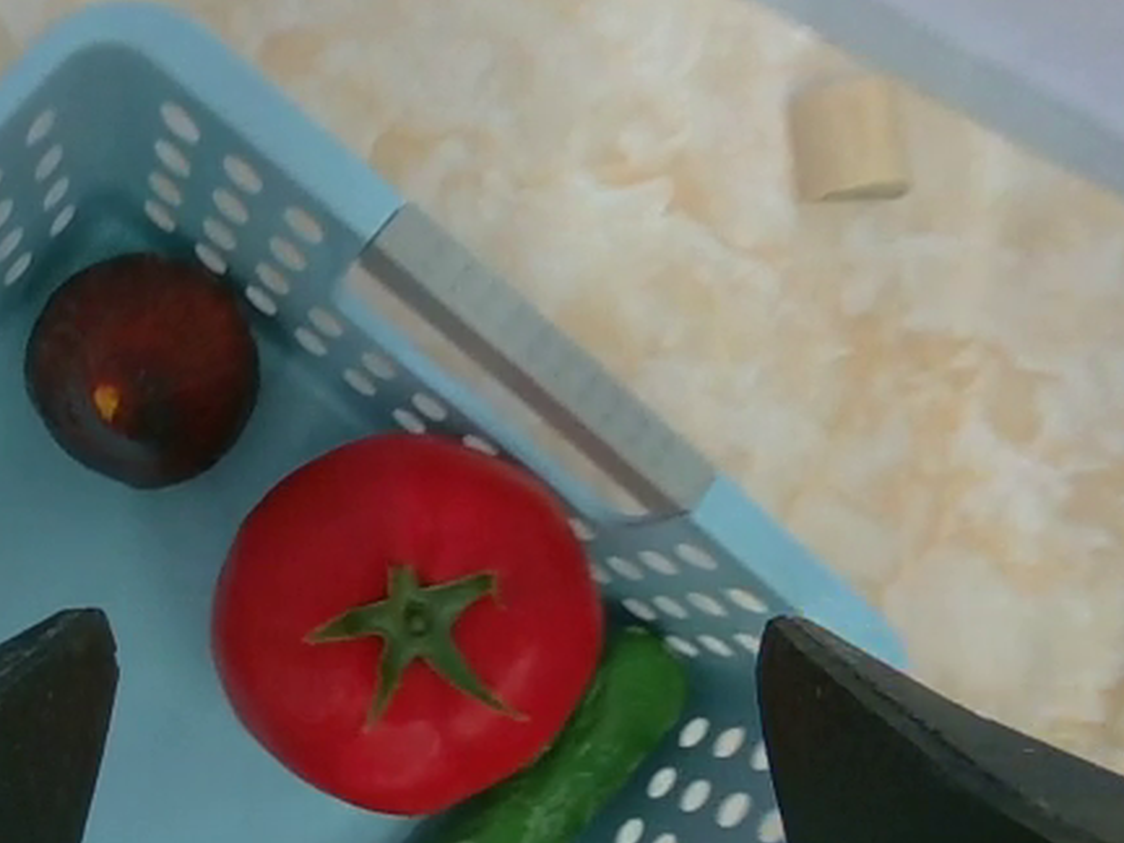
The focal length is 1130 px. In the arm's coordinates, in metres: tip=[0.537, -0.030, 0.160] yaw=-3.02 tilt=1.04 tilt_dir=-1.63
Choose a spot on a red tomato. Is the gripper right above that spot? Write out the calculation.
Red tomato: at (404, 565)
Going straight down, the gripper lands at: (320, 652)
Gap right in the picture ≈ 0.015 m
Gap up in the picture ≈ 0.016 m
Picture right, in the arm's axes = (cos(yaw), sin(yaw)) = (cos(-3.02), sin(-3.02)) = (-0.993, -0.121)
Picture up, in the arm's axes = (-sin(yaw), cos(yaw)) = (0.121, -0.993)
Move = gap right * picture right + gap up * picture up = 0.015 * (-0.993, -0.121) + 0.016 * (0.121, -0.993) = (-0.013, -0.018) m
Goal = tip + move = (0.537, -0.030) + (-0.013, -0.018) = (0.524, -0.048) m
Length of the move = sqrt((-0.013)^2 + (-0.018)^2) = 0.022 m
Lined up (within 0.02 m)? 0.022 >= 0.02, so no
